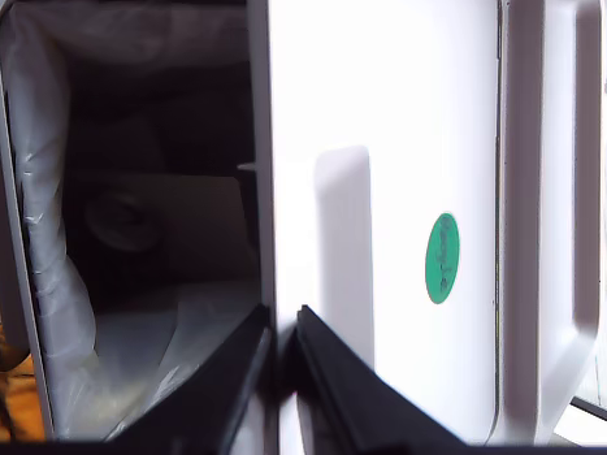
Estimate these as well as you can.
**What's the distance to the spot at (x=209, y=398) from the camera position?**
90 mm

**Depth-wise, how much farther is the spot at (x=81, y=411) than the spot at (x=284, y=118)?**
173 mm

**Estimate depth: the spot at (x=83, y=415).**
291 mm

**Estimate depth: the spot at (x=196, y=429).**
81 mm

